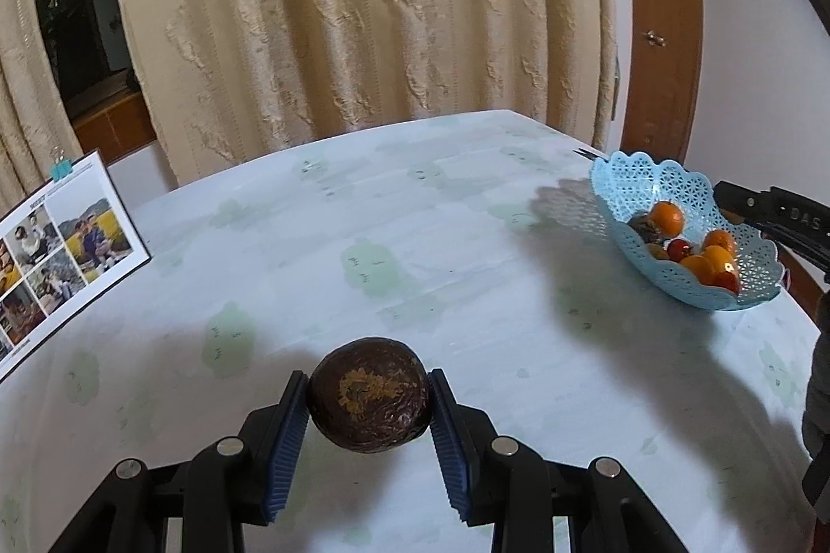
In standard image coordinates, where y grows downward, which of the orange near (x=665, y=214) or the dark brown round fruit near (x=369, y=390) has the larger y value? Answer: the dark brown round fruit
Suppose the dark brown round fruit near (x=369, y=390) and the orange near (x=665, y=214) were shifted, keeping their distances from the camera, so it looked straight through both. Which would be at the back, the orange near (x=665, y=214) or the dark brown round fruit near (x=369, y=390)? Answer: the orange
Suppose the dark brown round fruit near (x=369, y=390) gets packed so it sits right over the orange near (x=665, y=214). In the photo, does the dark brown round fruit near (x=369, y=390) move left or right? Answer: right
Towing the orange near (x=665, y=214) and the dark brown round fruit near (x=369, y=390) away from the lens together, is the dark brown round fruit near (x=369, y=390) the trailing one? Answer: yes
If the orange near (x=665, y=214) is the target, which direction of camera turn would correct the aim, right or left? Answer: right
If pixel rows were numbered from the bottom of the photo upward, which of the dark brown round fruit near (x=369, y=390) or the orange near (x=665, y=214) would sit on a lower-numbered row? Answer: the dark brown round fruit
